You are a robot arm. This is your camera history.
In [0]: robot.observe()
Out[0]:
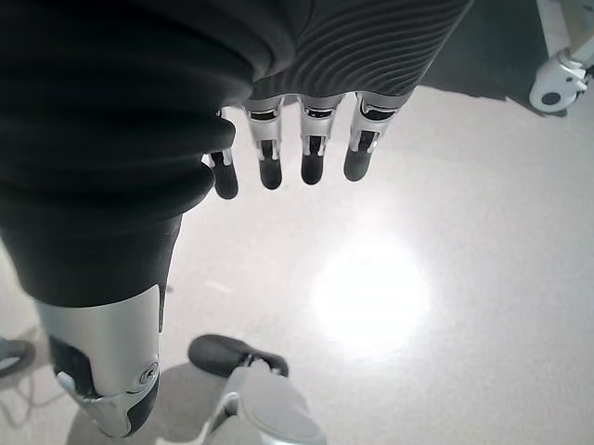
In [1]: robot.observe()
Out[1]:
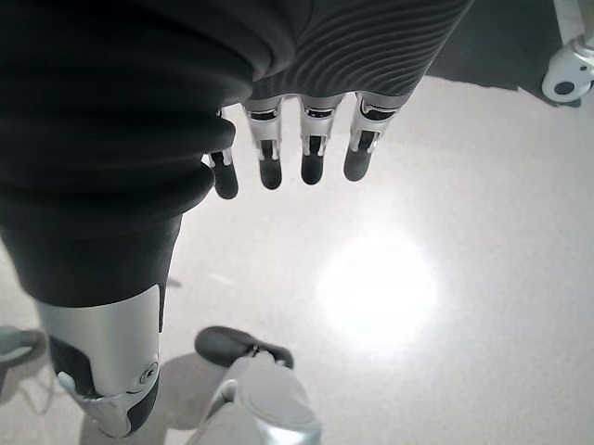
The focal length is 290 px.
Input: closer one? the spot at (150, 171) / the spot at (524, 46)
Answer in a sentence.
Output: Comparing how far the spot at (150, 171) and the spot at (524, 46) are from the camera, the nearer is the spot at (150, 171).
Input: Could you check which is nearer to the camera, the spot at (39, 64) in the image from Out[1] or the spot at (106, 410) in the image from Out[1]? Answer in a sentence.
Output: Looking at the spot at (39, 64) in the image from Out[1] and the spot at (106, 410) in the image from Out[1], the camera sits closer to the spot at (39, 64) in the image from Out[1].
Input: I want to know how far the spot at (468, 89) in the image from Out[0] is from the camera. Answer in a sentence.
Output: From the look of it, the spot at (468, 89) in the image from Out[0] is 64.7 cm from the camera.
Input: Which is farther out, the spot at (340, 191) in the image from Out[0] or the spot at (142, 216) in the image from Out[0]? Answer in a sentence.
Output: As for the spot at (340, 191) in the image from Out[0] and the spot at (142, 216) in the image from Out[0], the farther away is the spot at (340, 191) in the image from Out[0].
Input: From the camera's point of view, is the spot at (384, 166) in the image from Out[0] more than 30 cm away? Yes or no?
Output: yes
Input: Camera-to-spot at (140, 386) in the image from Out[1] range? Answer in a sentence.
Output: In camera coordinates, the spot at (140, 386) in the image from Out[1] has a depth of 7.5 cm.
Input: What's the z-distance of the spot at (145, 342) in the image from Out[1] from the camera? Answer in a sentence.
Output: From the lens, the spot at (145, 342) in the image from Out[1] is about 7.0 cm away.
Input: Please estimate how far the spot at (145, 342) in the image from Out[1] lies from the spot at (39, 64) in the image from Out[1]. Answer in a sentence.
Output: A straight line from the spot at (145, 342) in the image from Out[1] to the spot at (39, 64) in the image from Out[1] would be 6.0 cm long.
